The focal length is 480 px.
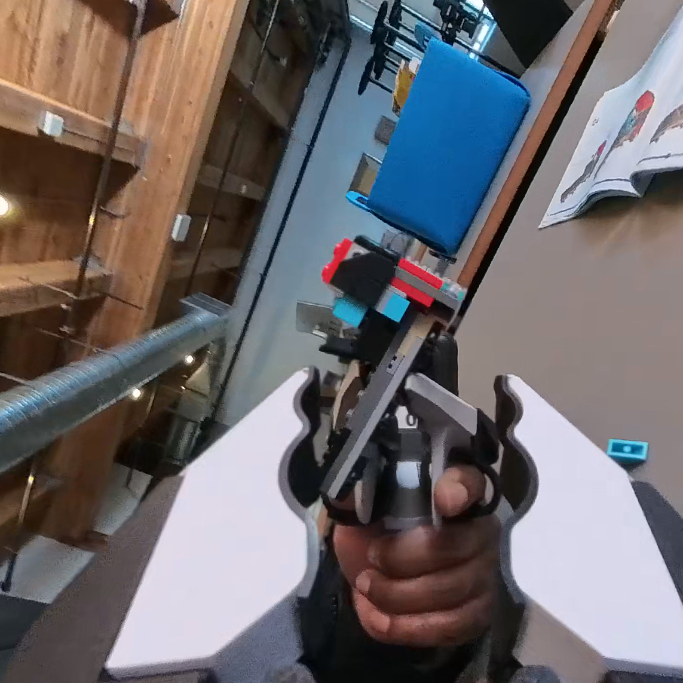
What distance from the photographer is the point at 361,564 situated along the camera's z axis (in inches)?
10.04

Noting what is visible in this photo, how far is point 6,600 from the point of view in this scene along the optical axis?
1.053 ft

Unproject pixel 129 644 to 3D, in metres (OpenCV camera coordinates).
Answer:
(-0.027, 0.040, 0.063)

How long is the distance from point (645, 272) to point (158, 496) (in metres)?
0.28

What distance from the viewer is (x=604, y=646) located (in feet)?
0.18

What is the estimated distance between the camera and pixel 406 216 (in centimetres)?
126.3

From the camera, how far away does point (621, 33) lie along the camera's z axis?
0.52 meters

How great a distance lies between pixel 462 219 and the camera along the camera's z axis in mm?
1255

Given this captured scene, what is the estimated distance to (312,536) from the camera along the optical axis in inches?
3.02

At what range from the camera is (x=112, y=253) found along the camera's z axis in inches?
198.79

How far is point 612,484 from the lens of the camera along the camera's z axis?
0.08 m

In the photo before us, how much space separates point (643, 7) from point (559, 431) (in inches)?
22.67

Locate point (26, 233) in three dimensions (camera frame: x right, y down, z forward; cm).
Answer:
(-233.9, -75.5, 430.9)

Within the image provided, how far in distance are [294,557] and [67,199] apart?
16.759 feet

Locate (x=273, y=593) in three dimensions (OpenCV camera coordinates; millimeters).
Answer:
(-10, 37, 67)
